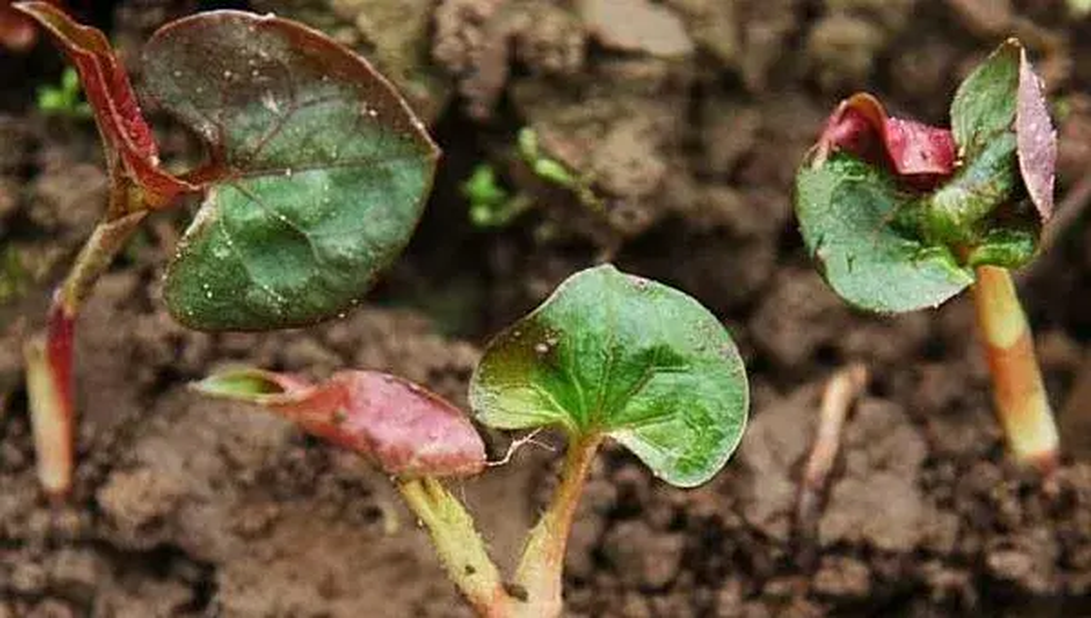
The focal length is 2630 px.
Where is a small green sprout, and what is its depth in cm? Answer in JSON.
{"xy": [944, 219], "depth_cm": 20.5}
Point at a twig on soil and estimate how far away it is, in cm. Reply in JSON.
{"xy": [826, 449], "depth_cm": 24.4}
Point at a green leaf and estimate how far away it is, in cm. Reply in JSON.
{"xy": [286, 171], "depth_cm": 20.3}
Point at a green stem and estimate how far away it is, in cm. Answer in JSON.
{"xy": [1015, 369], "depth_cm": 22.9}
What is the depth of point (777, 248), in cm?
25.7
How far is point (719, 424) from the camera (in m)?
0.20
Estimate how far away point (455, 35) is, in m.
0.24
